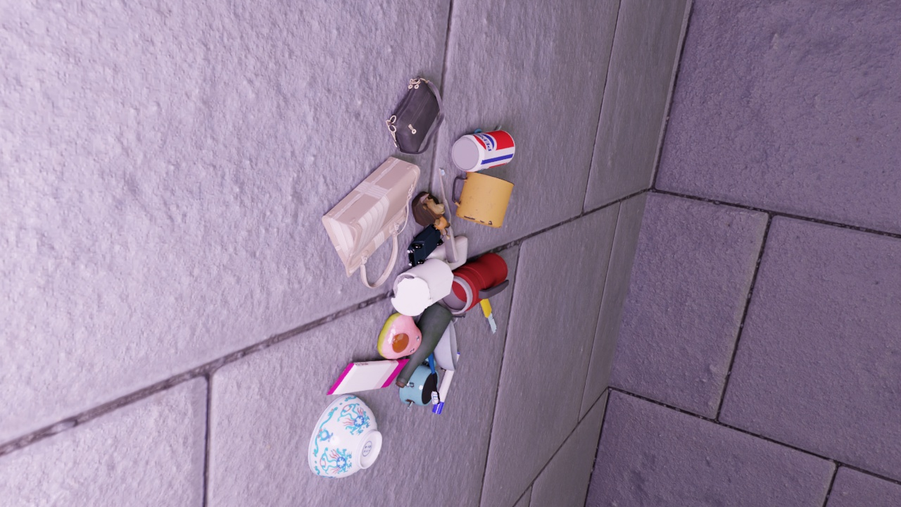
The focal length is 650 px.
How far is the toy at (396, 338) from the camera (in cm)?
117.7
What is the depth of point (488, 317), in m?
1.533
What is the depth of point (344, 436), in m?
1.055
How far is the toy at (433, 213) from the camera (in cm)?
115.7
